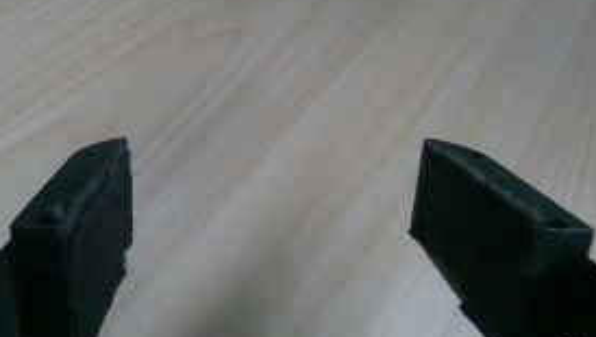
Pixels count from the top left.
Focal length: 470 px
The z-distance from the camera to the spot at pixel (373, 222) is 18.0 cm.
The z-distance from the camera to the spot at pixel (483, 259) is 8.5 cm.
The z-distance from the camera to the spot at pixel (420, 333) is 16.3 cm.
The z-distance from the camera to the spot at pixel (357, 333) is 15.8 cm.
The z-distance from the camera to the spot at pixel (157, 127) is 18.0 cm.
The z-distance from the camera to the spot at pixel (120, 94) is 18.4 cm.
